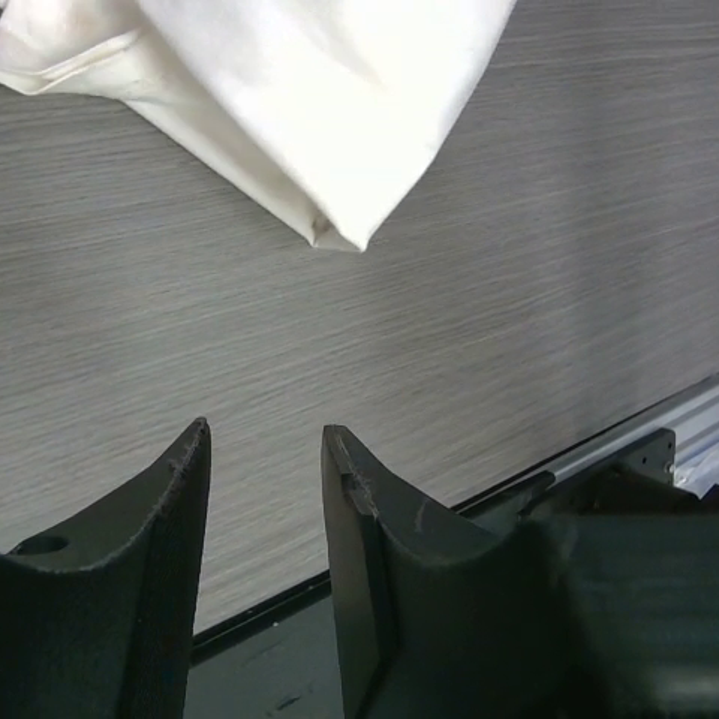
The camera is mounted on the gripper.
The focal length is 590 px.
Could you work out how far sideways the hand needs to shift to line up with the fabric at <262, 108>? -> Left by 0.004 m
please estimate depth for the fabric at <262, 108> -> 0.248 m
